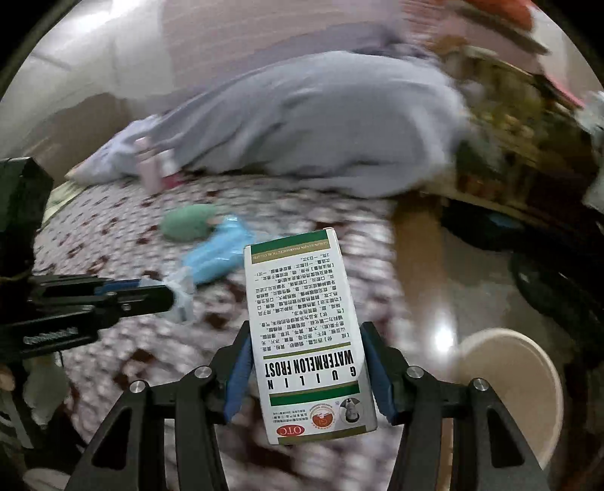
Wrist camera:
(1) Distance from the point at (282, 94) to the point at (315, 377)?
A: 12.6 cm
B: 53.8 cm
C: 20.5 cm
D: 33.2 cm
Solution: D
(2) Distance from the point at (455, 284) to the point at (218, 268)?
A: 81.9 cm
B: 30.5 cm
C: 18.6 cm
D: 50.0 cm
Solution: A
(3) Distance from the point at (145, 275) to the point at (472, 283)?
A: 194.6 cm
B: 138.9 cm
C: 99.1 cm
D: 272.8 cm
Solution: C
